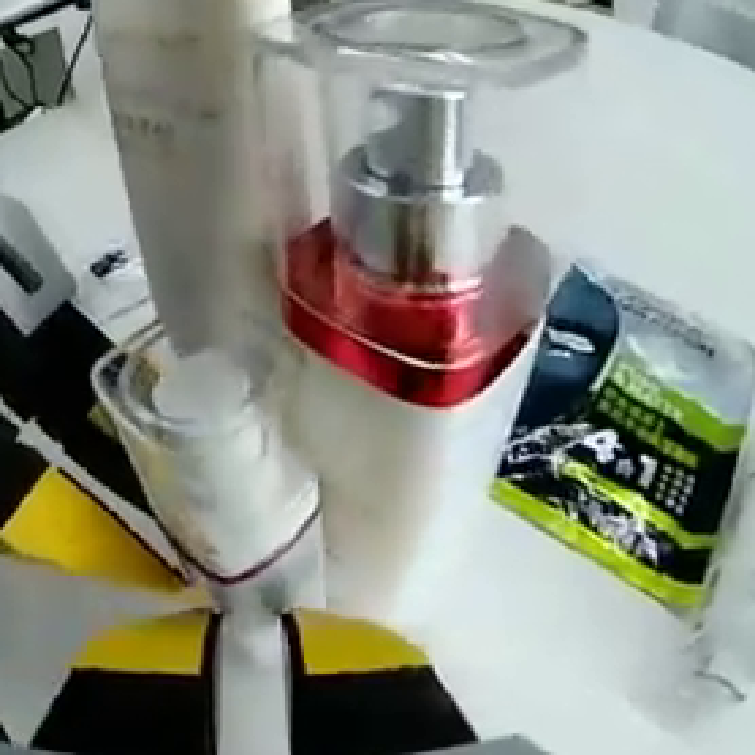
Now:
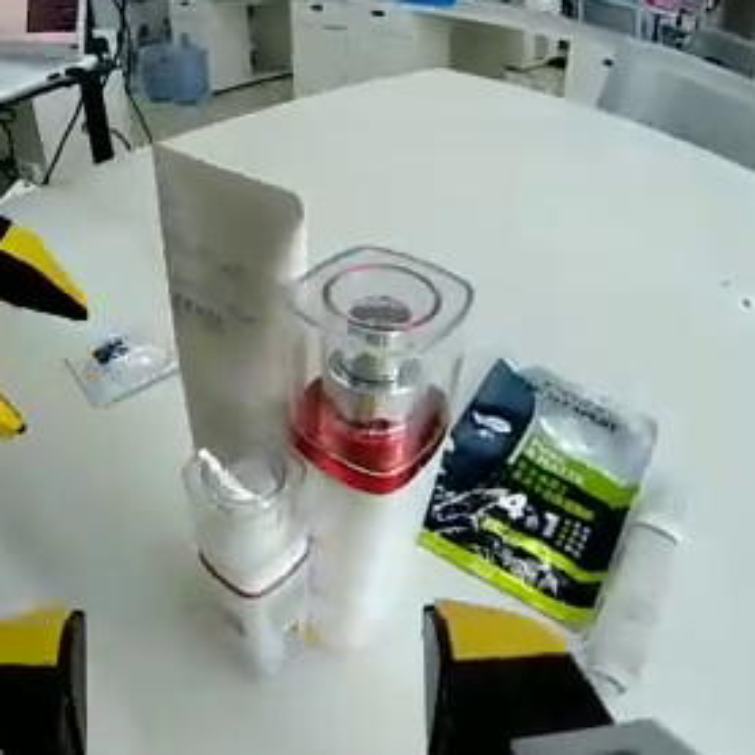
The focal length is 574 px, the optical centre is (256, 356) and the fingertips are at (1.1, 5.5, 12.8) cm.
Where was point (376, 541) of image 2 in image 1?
[436, 483]
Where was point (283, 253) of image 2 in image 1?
out of view
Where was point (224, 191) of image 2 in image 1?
out of view
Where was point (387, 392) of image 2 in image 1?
[447, 207]
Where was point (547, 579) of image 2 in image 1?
[644, 544]
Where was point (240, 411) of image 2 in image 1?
[204, 271]
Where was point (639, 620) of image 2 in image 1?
out of view
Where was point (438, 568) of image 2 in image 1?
[509, 527]
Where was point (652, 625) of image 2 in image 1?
out of view
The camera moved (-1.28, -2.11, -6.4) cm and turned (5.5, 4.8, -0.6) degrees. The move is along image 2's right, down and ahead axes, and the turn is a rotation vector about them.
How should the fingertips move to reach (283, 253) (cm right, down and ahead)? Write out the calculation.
Same point in image 1: out of view, so can't triangulate
Depth by eye ≈ 13.4 cm
Right of the camera = (x − centre x) × depth / focal length = (283 − 256) × 13.4 / 574 = 0.6 cm
Down from the camera = (y − centre y) × depth / focal length = (253 − 356) × 13.4 / 574 = -2.4 cm
From the fingertips = (right, down, depth) − fingertips = (0.6, -2.4, 13.4) − (1.1, 5.5, 12.8) = (-0.5, -7.9, 0.6) cm
Is that point where the fingertips would close? no
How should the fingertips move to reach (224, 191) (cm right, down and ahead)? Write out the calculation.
Same point in image 1: out of view, so can't triangulate
Depth by eye ≈ 14.0 cm
Right of the camera = (x − centre x) × depth / focal length = (224 − 256) × 14.0 / 574 = -0.8 cm
Down from the camera = (y − centre y) × depth / focal length = (191 − 356) × 14.0 / 574 = -4.0 cm
From the fingertips = (right, down, depth) − fingertips = (-0.8, -4.0, 14.0) − (1.1, 5.5, 12.8) = (-1.9, -9.5, 1.2) cm
Is that point where the fingertips would close? no
